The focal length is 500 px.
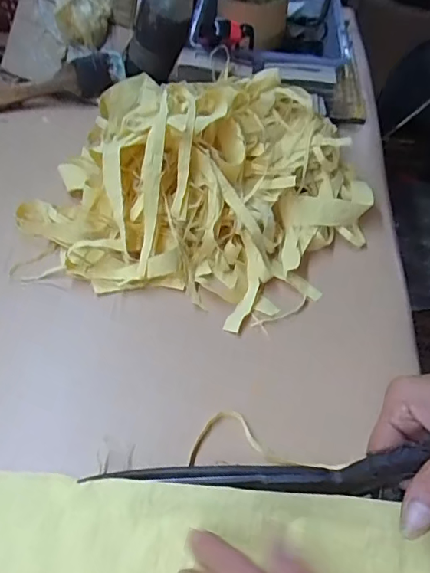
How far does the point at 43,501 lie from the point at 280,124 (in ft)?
1.127

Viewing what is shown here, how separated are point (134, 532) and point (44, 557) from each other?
4.7cm

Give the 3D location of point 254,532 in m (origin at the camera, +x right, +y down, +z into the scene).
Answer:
(0.022, 0.133, 0.263)

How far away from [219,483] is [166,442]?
11.7 cm

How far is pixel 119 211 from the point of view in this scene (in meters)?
0.380

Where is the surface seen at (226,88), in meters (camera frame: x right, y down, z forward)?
(0.009, -0.162, 0.427)

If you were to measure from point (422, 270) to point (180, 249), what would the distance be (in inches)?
14.50

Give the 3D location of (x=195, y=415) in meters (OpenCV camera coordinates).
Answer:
(-0.014, 0.098, 0.374)

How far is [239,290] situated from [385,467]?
0.172 meters

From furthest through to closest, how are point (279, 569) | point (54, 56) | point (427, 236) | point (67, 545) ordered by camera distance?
point (427, 236)
point (54, 56)
point (67, 545)
point (279, 569)

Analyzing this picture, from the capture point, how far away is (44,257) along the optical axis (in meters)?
0.394

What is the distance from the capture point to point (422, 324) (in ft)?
2.281

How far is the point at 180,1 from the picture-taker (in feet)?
1.631

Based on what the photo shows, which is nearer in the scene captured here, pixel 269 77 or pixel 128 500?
pixel 128 500

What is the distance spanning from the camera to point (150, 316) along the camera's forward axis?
37.6 cm

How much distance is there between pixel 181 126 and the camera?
1.221ft

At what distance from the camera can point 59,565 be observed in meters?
0.248

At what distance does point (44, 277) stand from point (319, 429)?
0.759 ft

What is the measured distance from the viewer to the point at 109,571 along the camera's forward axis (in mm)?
250

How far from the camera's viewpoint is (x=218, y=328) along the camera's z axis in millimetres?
369

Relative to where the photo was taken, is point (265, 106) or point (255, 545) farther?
point (265, 106)

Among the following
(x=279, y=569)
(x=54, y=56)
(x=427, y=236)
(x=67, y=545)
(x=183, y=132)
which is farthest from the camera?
(x=427, y=236)

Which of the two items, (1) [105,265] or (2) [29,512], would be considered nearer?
(2) [29,512]
